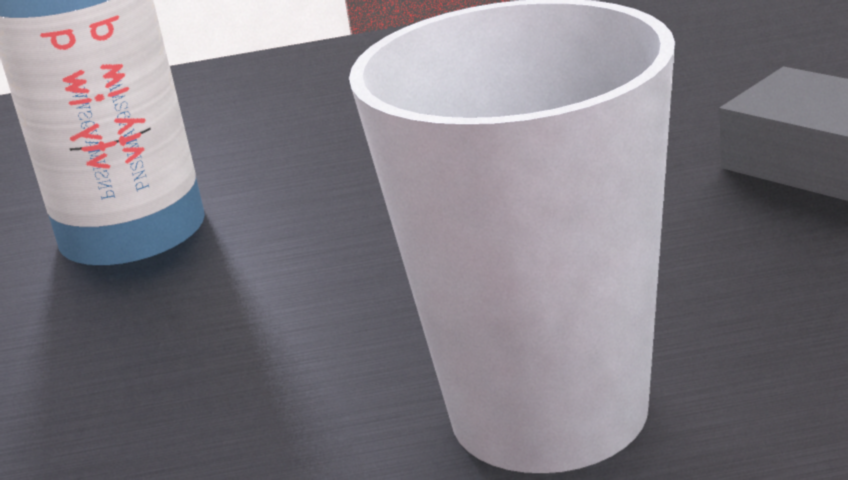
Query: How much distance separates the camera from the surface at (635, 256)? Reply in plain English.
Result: In camera coordinates, the surface at (635, 256) has a depth of 30.1 centimeters.
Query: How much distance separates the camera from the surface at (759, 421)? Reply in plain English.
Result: In camera coordinates, the surface at (759, 421) has a depth of 33.3 centimeters.
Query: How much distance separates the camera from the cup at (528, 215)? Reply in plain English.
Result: In camera coordinates, the cup at (528, 215) has a depth of 28.2 centimeters.
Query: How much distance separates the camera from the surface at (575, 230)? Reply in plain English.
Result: In camera coordinates, the surface at (575, 230) has a depth of 28.6 centimeters.
